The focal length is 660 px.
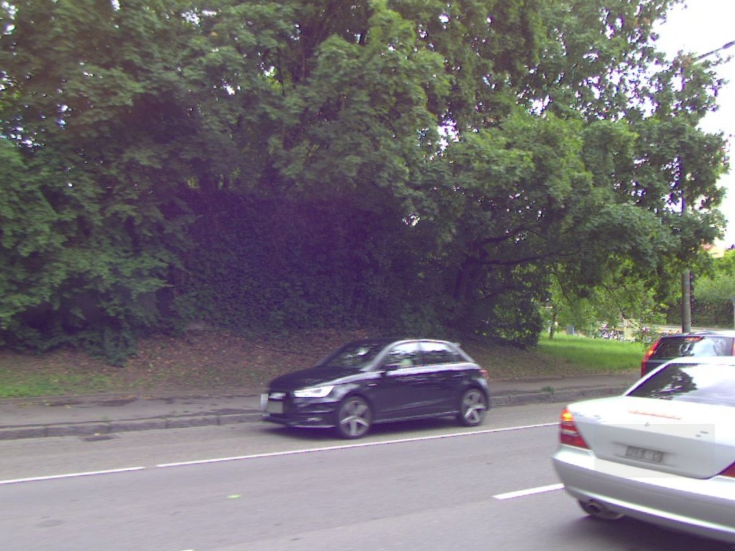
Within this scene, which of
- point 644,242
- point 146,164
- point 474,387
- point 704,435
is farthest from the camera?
point 644,242

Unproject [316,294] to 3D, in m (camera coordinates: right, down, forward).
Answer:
(-1.47, 0.51, 18.38)

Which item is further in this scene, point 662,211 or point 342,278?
point 662,211

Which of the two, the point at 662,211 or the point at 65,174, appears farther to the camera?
the point at 662,211

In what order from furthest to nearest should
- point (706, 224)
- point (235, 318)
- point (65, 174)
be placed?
1. point (706, 224)
2. point (235, 318)
3. point (65, 174)

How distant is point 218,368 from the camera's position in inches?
573

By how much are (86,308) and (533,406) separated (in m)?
10.4

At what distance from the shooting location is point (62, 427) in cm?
905

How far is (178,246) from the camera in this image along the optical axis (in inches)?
620

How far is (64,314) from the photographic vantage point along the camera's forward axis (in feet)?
43.9

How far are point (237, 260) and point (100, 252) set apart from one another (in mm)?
4898

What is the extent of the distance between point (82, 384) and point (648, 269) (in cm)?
1938

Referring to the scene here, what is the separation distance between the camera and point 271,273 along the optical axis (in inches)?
689

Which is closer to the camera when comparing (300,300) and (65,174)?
(65,174)

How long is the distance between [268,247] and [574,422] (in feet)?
44.2

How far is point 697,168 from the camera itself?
21834 mm

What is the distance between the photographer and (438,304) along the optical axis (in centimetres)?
2267

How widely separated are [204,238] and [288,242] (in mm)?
2527

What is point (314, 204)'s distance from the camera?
1786 centimetres

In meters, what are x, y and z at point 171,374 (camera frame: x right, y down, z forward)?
(-4.19, 2.02, 13.50)

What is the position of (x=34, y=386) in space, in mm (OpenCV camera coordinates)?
(-6115, 1935, 11241)

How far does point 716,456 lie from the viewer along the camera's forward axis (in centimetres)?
414

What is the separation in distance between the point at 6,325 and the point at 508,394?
384 inches
